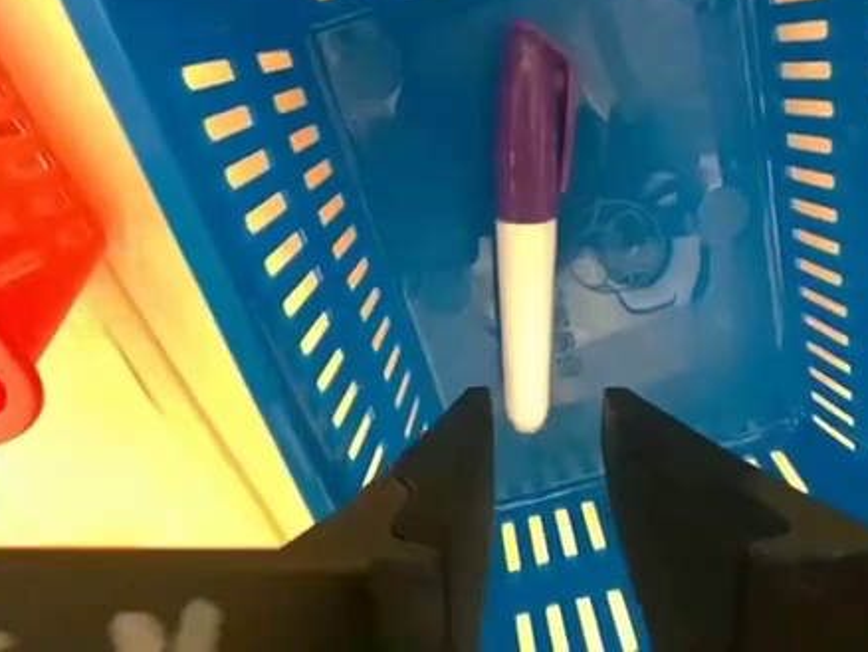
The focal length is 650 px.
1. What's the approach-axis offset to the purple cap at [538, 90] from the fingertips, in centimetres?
3.4
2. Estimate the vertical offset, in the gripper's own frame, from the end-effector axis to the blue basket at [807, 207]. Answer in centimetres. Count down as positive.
-2.7
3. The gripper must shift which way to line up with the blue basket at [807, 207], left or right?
right
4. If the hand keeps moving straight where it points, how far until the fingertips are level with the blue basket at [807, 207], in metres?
0.035
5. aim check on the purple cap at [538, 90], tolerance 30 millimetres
Nope.
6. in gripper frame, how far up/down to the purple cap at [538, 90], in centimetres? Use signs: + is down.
-5.0
